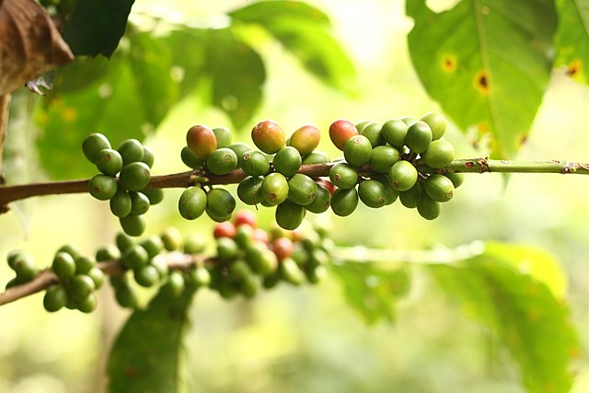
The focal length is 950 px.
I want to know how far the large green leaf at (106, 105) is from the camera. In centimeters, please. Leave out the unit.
58.3
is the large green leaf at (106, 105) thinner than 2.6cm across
nope
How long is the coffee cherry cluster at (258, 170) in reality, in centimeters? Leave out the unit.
5.9
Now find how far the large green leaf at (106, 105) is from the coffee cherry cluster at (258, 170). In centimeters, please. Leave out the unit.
22.7
